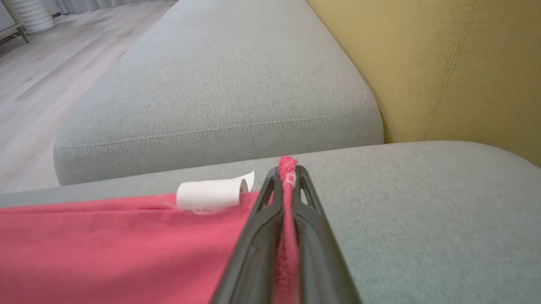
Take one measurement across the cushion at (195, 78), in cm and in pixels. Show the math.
Actual size ≈ 49.1 cm
Opposite edges: (87, 93), (348, 59)
Apparent size = √((348 - 87)² + (93 - 59)²) = 263 px
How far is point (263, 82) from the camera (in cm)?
40.6
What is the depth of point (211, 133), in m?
0.362
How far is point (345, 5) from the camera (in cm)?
57.1
